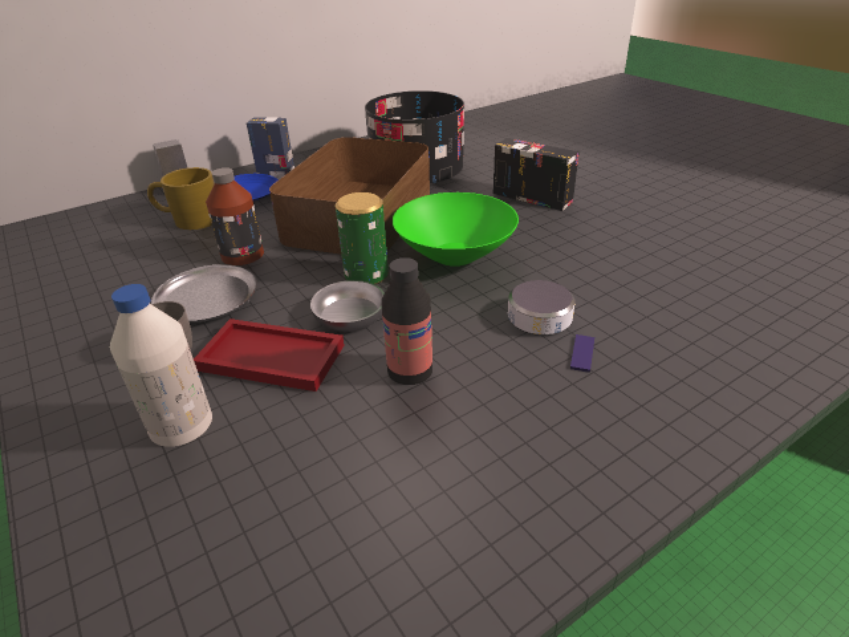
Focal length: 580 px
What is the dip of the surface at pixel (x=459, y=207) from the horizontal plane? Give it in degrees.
50

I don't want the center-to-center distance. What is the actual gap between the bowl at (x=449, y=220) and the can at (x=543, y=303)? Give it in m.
0.074

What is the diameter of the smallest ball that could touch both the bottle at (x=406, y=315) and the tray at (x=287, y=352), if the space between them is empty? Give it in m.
0.068

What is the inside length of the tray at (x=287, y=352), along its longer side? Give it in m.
0.143

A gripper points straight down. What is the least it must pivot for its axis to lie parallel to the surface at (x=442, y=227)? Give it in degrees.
49

